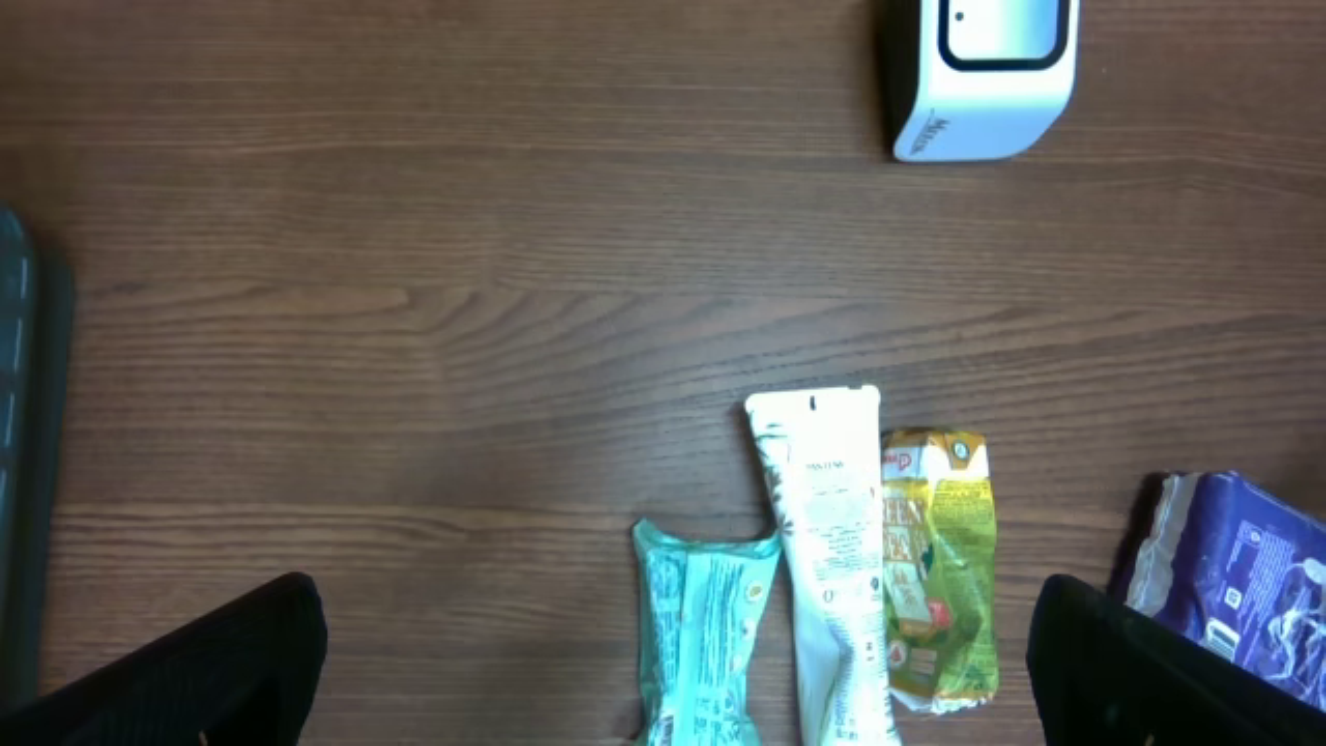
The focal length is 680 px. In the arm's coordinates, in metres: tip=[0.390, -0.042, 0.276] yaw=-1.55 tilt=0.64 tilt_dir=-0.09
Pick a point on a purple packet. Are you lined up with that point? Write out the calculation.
Purple packet: at (1223, 579)
Going straight down, the gripper lands at: (622, 526)
Offset right in the image ≈ 0.299 m
Offset up in the image ≈ -0.022 m
Image right, in the arm's axes = (cos(yaw), sin(yaw)) = (cos(-1.55), sin(-1.55)) = (0.021, -1.000)
Image up, in the arm's axes = (-sin(yaw), cos(yaw)) = (1.000, 0.021)
Move = offset right * image right + offset up * image up = 0.299 * (0.021, -1.000) + (-0.022) * (1.000, 0.021) = (-0.016, -0.299) m
Goal = tip + move = (0.390, -0.042) + (-0.016, -0.299) = (0.374, -0.341) m
Distance to move = sqrt((-0.016)^2 + (-0.299)^2) = 0.299 m
Lined up (within 0.02 m)? 0.299 >= 0.02, so no
